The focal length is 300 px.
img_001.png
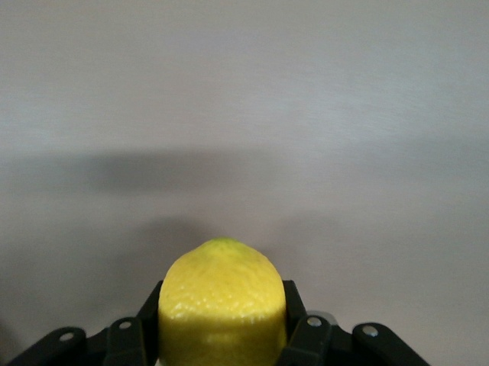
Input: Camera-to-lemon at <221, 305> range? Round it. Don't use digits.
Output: Twelve centimetres.
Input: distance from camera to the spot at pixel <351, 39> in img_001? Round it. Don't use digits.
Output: Twenty-one centimetres.
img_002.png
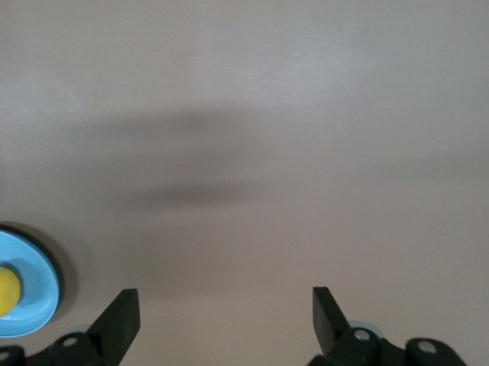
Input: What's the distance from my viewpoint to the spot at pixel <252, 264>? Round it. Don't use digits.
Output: Forty-eight centimetres.
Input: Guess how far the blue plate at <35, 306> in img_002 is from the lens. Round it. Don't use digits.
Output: Forty-nine centimetres.
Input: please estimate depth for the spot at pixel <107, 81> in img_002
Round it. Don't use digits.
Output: Forty centimetres.
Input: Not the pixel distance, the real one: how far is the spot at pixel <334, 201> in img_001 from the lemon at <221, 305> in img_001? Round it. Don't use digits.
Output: Thirteen centimetres.
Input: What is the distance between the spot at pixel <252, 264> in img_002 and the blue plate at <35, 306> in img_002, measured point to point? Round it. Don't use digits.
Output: Thirty-seven centimetres.
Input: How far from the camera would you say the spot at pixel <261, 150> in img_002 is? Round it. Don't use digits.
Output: Forty-two centimetres.
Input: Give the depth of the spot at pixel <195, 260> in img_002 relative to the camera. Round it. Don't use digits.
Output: Forty-eight centimetres.
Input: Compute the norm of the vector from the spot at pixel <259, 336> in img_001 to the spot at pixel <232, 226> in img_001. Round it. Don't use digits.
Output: Eleven centimetres.
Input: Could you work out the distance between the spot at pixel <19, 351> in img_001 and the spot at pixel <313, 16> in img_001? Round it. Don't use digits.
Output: Thirty-four centimetres.
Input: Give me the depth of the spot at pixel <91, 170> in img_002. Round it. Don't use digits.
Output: Forty-three centimetres.
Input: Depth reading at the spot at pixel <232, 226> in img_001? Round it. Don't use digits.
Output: Twenty-two centimetres.
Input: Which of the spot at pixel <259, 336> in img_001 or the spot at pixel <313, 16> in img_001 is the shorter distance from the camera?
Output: The spot at pixel <259, 336> in img_001.
